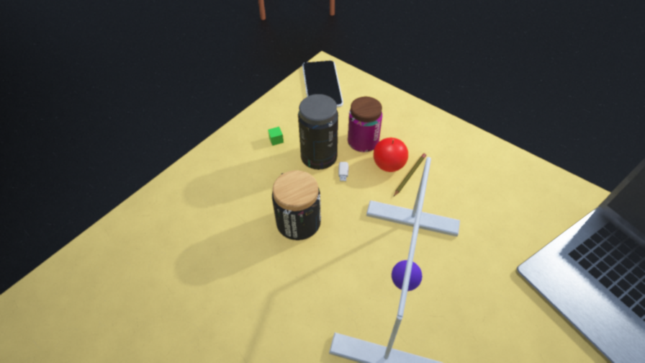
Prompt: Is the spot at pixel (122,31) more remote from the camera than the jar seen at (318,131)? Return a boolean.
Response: true

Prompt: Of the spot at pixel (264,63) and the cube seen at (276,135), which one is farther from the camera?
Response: It would be the spot at pixel (264,63).

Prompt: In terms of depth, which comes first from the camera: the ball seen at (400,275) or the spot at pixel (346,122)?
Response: The ball seen at (400,275) is nearer the lens.

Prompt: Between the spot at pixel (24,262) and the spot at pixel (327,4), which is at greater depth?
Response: Farther: the spot at pixel (327,4)

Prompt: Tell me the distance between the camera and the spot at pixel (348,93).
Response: 999mm or so.

